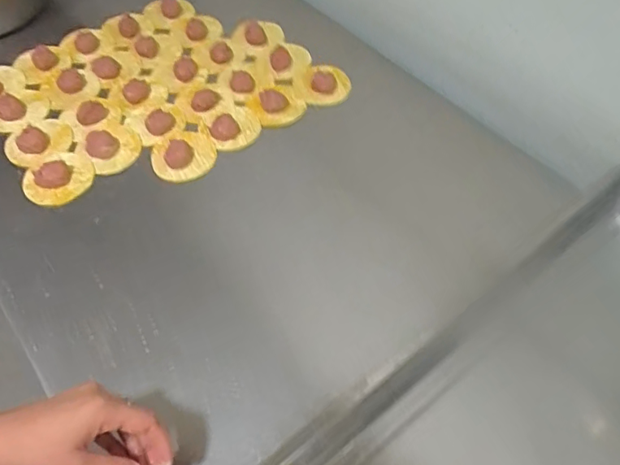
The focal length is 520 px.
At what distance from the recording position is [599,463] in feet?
1.573

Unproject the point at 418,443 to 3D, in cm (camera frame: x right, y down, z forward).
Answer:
(9.8, 19.2, 47.4)

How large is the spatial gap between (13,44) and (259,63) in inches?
16.32

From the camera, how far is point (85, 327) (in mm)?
537

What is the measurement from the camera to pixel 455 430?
1.590ft

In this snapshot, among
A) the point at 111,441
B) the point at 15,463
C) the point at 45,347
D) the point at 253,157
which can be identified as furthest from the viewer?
the point at 253,157

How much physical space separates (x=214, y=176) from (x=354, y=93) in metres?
0.229

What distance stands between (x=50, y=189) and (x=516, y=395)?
581 millimetres

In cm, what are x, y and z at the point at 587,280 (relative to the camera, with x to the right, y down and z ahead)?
(30.1, 5.2, 56.3)

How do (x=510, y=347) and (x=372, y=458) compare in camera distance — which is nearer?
(x=372, y=458)

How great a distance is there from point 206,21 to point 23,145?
333mm

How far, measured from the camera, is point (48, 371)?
50.7 cm

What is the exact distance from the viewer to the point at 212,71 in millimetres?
766

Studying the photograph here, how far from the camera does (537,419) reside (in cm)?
49.8

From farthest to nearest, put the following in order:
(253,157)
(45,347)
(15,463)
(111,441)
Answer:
(253,157)
(45,347)
(111,441)
(15,463)

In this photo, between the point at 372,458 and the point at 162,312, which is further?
the point at 162,312

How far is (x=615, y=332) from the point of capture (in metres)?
0.545

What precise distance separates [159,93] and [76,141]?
5.24 inches

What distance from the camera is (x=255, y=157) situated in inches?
27.00

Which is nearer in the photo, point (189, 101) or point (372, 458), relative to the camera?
point (372, 458)

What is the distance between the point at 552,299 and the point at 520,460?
16.6 centimetres

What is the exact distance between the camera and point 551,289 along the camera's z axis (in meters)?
0.548

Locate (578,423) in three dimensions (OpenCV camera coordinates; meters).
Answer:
(0.258, 0.184, 0.500)
